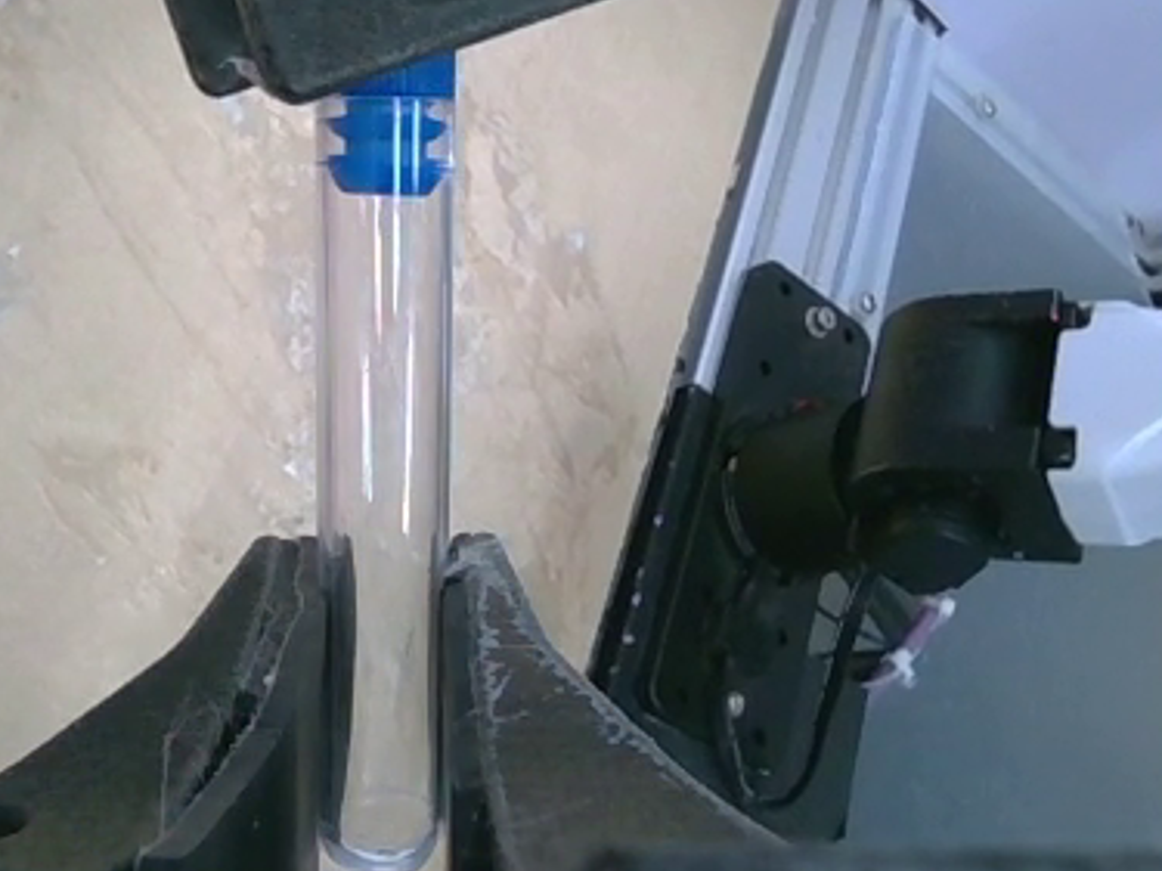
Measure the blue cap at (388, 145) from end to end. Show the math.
True size ≈ 1.1 cm
Opposite edges: (386, 192), (394, 68)
Apparent size = √((394 - 386)² + (192 - 68)²) = 124 px
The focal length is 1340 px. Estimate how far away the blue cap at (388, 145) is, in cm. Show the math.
Depth = focal length × true size / apparent size = 1340 × 1.1 / 124 = 11.9 cm
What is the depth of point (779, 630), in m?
0.512
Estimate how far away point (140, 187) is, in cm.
42.2
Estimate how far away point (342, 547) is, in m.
0.122
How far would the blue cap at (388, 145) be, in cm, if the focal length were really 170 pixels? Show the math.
Depth = focal length × true size / apparent size = 170 × 1.1 / 124 = 1.5 cm
